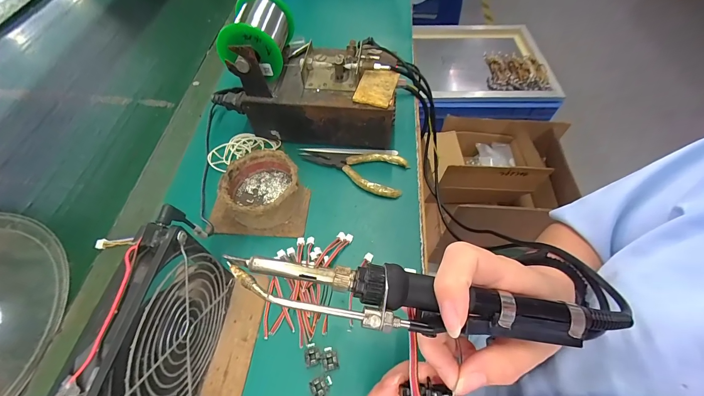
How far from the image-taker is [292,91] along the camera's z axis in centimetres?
36.3

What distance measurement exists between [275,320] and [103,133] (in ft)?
1.254

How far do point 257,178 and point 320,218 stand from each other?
0.098 meters

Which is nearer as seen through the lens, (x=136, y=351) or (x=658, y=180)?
(x=136, y=351)

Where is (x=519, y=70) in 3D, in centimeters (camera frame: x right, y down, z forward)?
(59.8, -45.6, 109.1)

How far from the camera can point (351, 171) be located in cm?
37.2

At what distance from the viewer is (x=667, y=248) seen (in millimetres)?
223

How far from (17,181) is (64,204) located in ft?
0.253

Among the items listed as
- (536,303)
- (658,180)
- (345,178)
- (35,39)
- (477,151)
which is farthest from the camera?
(477,151)

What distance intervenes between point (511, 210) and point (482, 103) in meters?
0.429

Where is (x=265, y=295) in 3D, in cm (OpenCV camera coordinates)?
(-4.0, 4.6, 14.2)

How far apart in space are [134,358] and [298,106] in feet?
0.895

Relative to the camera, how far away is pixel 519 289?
0.532 ft

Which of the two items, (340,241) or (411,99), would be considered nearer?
(340,241)

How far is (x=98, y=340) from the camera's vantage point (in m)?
0.170

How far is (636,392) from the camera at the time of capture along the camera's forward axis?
0.644 feet

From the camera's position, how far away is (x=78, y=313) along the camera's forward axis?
303mm

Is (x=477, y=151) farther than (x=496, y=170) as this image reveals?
Yes

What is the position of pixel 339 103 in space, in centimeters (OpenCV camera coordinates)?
(-1.4, -10.9, 34.8)

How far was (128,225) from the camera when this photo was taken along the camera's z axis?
1.143 feet

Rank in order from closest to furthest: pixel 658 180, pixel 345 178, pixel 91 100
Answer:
pixel 658 180, pixel 345 178, pixel 91 100

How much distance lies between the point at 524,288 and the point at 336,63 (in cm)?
30.4

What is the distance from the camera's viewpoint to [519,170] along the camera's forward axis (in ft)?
2.651
